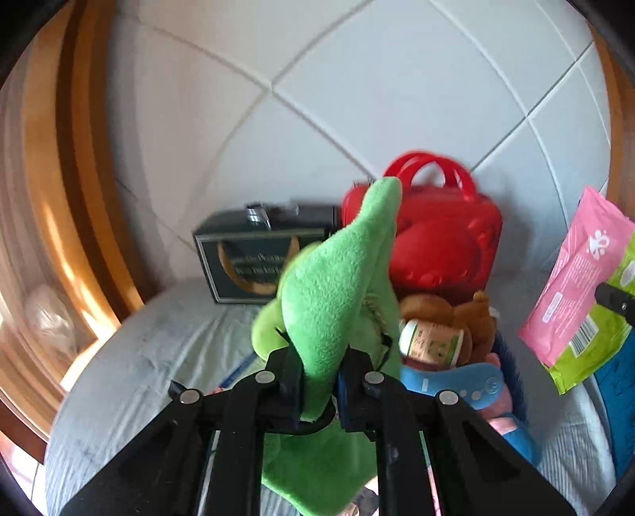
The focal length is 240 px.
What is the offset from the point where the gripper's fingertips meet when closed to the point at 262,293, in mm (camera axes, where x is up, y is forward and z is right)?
(-11, 348, -110)

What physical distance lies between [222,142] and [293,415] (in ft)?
1.688

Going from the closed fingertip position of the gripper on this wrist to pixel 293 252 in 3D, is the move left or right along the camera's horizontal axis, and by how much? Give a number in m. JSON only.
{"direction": "left", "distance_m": 0.041}

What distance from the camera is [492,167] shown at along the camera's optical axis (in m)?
0.400

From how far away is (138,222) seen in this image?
0.537 meters

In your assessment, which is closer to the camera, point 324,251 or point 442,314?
point 324,251

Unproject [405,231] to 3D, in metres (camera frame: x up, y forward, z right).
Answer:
(0.058, 0.343, 0.131)

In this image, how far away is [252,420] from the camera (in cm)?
5.7

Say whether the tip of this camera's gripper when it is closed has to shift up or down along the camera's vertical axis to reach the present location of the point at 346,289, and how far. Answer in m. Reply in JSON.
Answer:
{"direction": "up", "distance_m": 0.028}

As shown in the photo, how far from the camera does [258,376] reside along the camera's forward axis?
0.257 feet

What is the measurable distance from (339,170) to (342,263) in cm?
40.9

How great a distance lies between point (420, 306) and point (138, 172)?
68.5 cm

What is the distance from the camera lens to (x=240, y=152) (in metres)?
0.442

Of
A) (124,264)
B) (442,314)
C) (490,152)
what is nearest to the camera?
(442,314)

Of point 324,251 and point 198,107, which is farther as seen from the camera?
point 198,107

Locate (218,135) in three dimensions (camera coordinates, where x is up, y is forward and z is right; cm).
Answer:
(27.9, 42.2, -20.7)

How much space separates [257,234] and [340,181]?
195mm

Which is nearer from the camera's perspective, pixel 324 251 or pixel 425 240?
pixel 324 251

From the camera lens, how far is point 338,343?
0.286ft

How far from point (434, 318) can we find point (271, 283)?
11.88 inches

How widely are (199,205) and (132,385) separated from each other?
1.365ft

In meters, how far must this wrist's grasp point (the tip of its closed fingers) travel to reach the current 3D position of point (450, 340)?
0.194

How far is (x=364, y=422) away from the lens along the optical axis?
2.57 inches

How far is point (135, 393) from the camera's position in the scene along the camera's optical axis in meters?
0.300

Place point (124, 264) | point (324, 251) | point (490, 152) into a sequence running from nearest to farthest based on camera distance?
point (324, 251) → point (490, 152) → point (124, 264)

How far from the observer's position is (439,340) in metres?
0.247

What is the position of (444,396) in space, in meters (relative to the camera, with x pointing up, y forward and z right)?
(-0.042, 0.066, 0.043)
